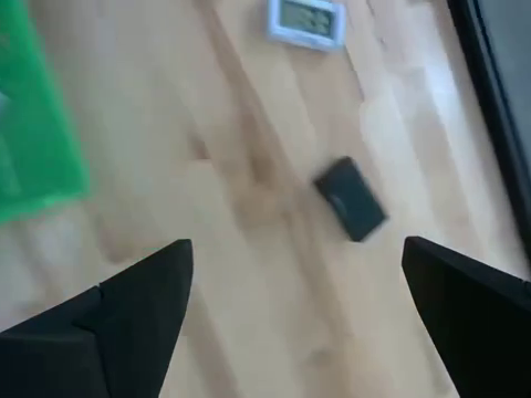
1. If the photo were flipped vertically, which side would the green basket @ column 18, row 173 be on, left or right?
Left
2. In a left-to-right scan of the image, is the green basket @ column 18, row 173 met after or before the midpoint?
Before
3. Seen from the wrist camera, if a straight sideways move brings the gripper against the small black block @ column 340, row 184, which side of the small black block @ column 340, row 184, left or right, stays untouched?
Right
